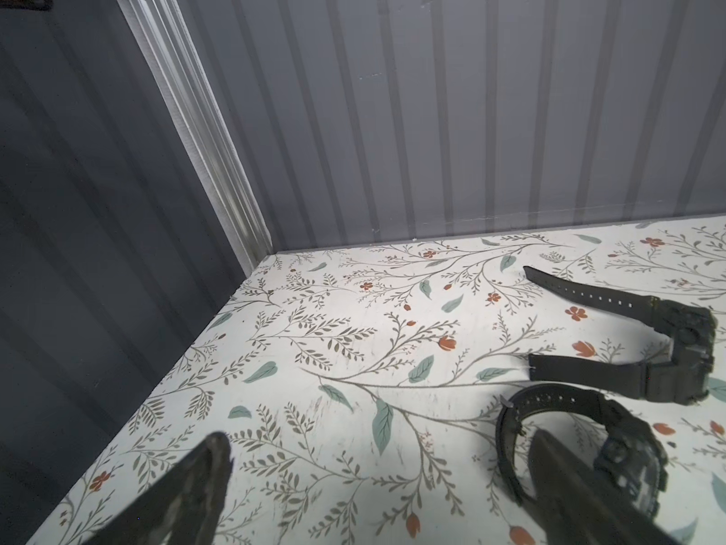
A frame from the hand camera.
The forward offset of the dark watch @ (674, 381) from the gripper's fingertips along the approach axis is 0.071 meters.
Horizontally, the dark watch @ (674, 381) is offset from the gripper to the right.
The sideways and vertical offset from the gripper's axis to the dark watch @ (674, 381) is 0.176 meters right and 0.046 meters down.
